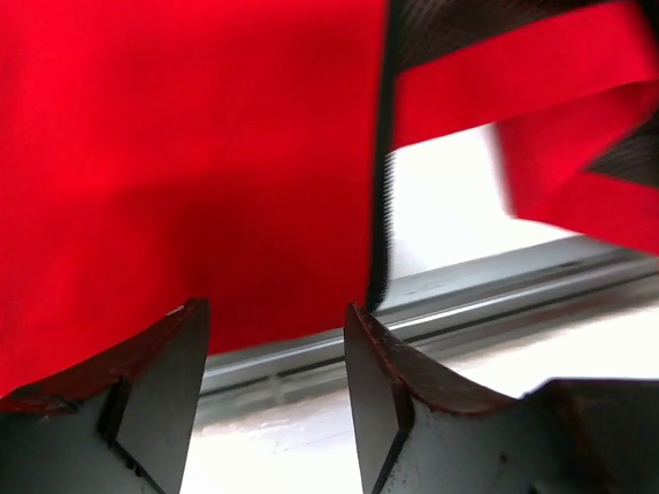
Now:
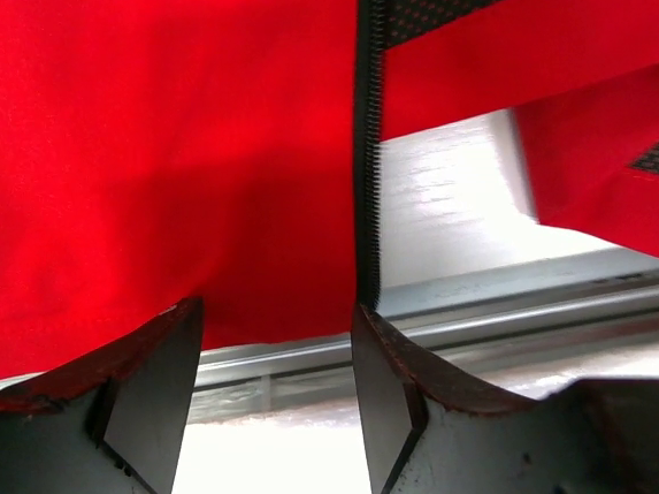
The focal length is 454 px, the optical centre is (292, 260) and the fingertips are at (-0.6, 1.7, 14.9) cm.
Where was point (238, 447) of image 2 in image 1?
[247, 447]
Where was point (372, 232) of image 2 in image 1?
[382, 230]
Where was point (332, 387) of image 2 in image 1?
[336, 379]
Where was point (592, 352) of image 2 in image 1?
[546, 330]
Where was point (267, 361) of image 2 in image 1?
[275, 359]
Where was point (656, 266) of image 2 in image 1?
[594, 253]
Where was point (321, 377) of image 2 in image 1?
[325, 371]
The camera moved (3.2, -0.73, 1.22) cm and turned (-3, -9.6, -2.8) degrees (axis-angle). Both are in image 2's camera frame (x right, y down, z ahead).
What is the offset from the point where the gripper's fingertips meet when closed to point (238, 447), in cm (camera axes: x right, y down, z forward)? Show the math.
Match in image 1: (247, 447)
Lens distortion: small
Without the rotation = (247, 447) rotated by (3, 9.6, 2.8) degrees = (315, 419)
Shift in x = 315 - 238 = 77 px
Pixels from centre = 315 - 292 = 23 px
Depth = (focal length * move right - pixels from centre * move ahead) / shift = (454 * 3.2 - 23 * 1.22) / 77 = (1452.8 - 28.06) / 77 = 1424.74 / 77 = 18.5 cm
Right of the camera = (x - centre x) * depth / focal length = (238 - 292) * 18.5 / 454 = -2.2 cm
Down from the camera = (y - centre y) * depth / focal length = (447 - 260) * 18.5 / 454 = 7.6 cm
Offset = (right, down, depth) - fingertips = (-2.2, 7.6, 18.5) - (-0.6, 1.7, 14.9) = (-1.6, 5.9, 3.6) cm
Between the fingers? no
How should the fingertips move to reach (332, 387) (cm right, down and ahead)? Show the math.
Match in image 1: (336, 379)
Lens distortion: small
Without the rotation = (336, 379) rotated by (3, 9.6, 2.8) degrees = (408, 361)
Shift in x = 408 - 332 = 76 px
Pixels from centre = 408 - 292 = 116 px
Depth = (focal length * move right - pixels from centre * move ahead) / shift = (454 * 3.2 - 116 * 1.22) / 76 = (1452.8 - 141.52) / 76 = 1311.28 / 76 = 17.3 cm
Right of the camera = (x - centre x) * depth / focal length = (332 - 292) * 17.3 / 454 = 1.5 cm
Down from the camera = (y - centre y) * depth / focal length = (387 - 260) * 17.3 / 454 = 4.8 cm
Offset = (right, down, depth) - fingertips = (1.5, 4.8, 17.3) - (-0.6, 1.7, 14.9) = (2.1, 3.1, 2.4) cm
Between the fingers? no
